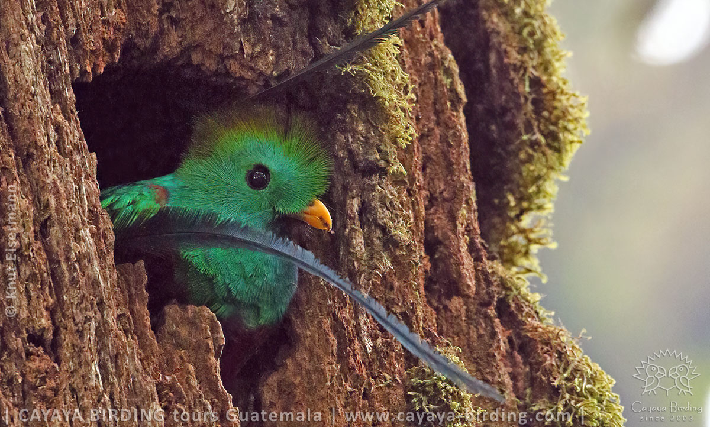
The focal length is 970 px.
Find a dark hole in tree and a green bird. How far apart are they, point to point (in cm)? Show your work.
Dark hole in tree: pixel (155, 149), depth ≈ 38.8 cm
Green bird: pixel (246, 230), depth ≈ 37.1 cm
Difference across the image ≈ 5.0 cm
Depth difference = 38.8 − 37.1 = 1.7 cm
Distance = √(difference across the image² + depth difference²) = √(5.0² + 1.7²) = 5.3 cm
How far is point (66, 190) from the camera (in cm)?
33.0
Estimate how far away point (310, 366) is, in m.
0.364
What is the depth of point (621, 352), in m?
0.428
